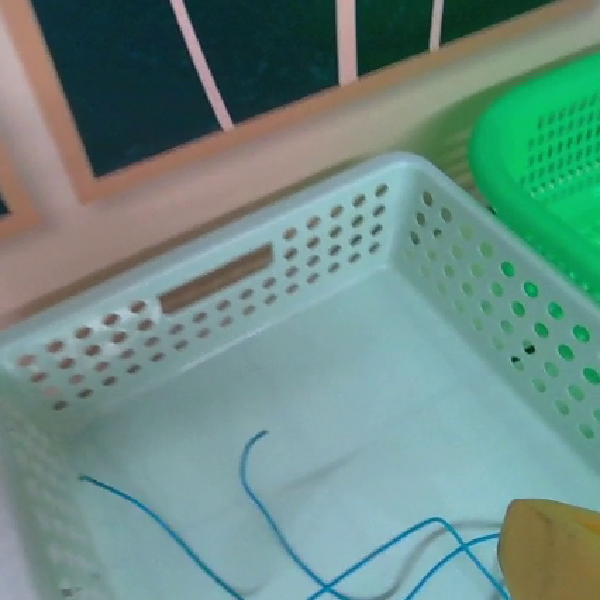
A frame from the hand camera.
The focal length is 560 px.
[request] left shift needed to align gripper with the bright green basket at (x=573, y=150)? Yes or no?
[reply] No
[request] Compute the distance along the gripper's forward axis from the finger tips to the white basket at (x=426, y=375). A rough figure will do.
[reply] 20 centimetres
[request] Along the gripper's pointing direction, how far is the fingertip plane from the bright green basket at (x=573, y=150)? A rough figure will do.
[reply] 28 centimetres
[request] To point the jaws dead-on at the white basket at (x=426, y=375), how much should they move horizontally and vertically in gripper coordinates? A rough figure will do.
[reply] Right: 11 centimetres; down: 9 centimetres
